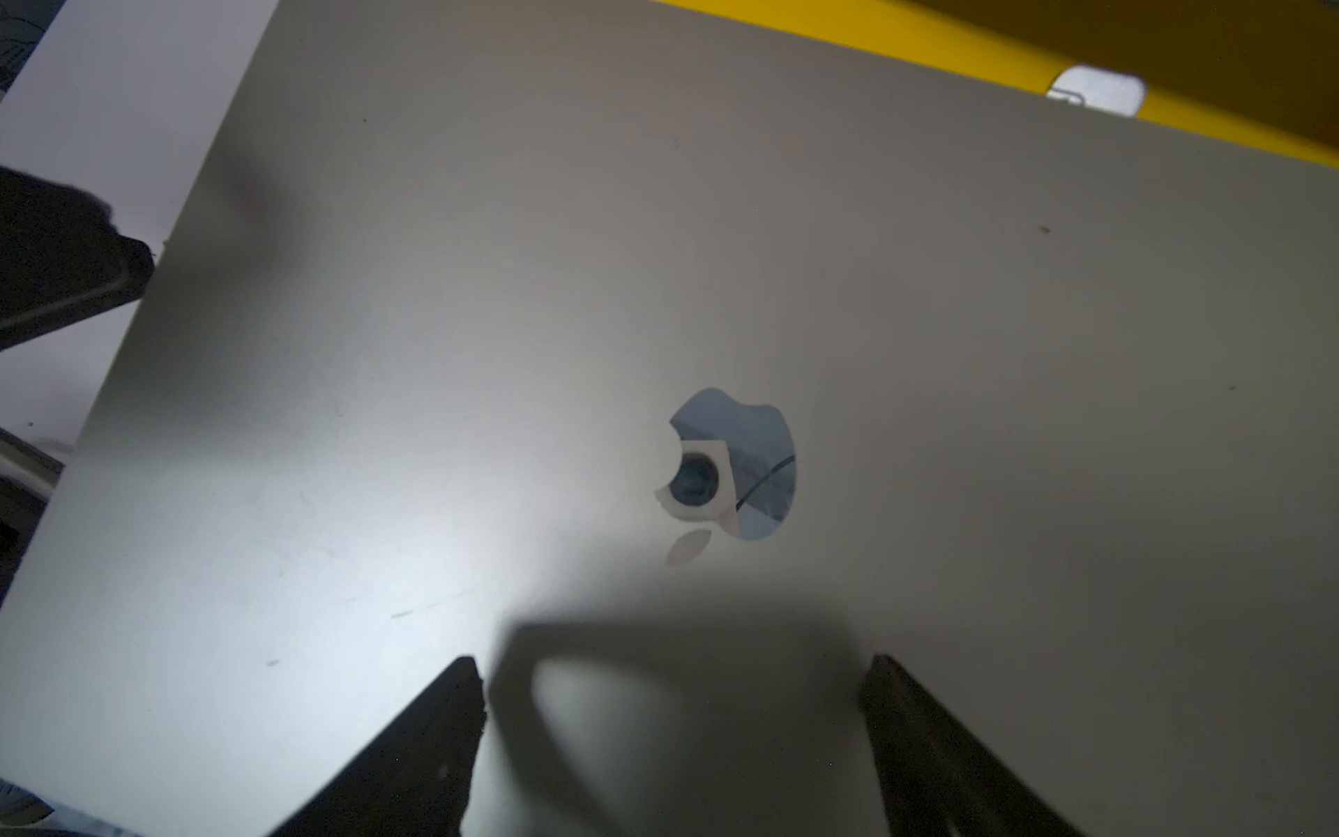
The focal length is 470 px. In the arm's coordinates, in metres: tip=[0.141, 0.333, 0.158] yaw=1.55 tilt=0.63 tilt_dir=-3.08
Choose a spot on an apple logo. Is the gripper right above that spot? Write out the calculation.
Apple logo: at (740, 464)
Where the gripper would land: (674, 676)
Offset right in the picture ≈ 0.014 m
Offset up in the picture ≈ 0.041 m
Picture right, in the arm's axes = (cos(yaw), sin(yaw)) = (cos(1.55), sin(1.55)) = (0.021, 1.000)
Picture up, in the arm's axes = (-sin(yaw), cos(yaw)) = (-1.000, 0.021)
Move = offset right · picture right + offset up · picture up = 0.014 · (0.021, 1.000) + 0.041 · (-1.000, 0.021) = (-0.041, 0.015) m
New position = tip + move = (0.141, 0.333) + (-0.041, 0.015) = (0.100, 0.348) m
Distance to move = √((-0.041)² + 0.015²) = 0.044 m
Lined up (within 0.02 m)? 0.044 ≥ 0.02, so no
